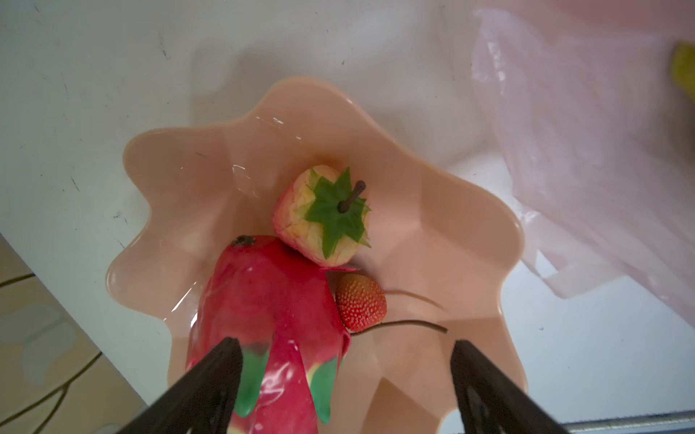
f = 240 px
(1) Give the up/down error between the gripper's forward axis and the peach plate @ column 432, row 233, measured in the wrist camera view. [inches]
Solution: 0.5 in up
(2) Shift needed to aim at the green cap, excluding any forward motion? [inches]
Solution: 0.4 in to the left, 1.4 in up
(3) What lateral offset do the fingertips have to make up to be aligned with the strawberry? [inches]
Solution: 0.4 in to the right
(4) Measure how far the red dragon fruit is from the gripper's fingertips. [inches]
Solution: 1.9 in
(5) Can you tell how far the peach plate is from the camera? [inches]
Solution: 5.7 in
(6) Operator check: the peach plate left or right of TCP?
Solution: Right
(7) remaining gripper advance to the green cap? [inches]
Solution: 1.7 in
(8) How far away from the viewer does the strawberry sit? [inches]
Solution: 6.5 in
